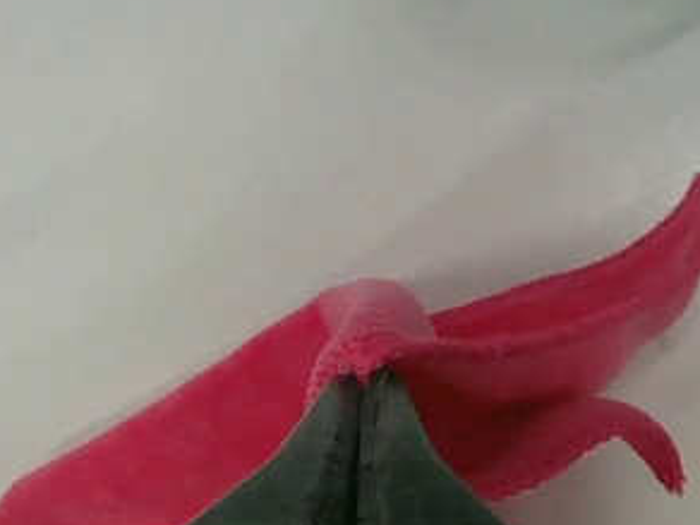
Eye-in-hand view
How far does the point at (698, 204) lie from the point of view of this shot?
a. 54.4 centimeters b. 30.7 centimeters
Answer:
b
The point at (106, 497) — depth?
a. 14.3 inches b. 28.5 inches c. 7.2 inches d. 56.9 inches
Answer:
a
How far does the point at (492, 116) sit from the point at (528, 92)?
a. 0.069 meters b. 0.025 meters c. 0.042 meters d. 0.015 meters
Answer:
d
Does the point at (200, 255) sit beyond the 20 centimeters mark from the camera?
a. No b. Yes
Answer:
b
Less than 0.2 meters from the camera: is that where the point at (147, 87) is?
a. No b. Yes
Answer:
a
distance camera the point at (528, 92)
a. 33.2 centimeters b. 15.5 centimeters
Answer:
a
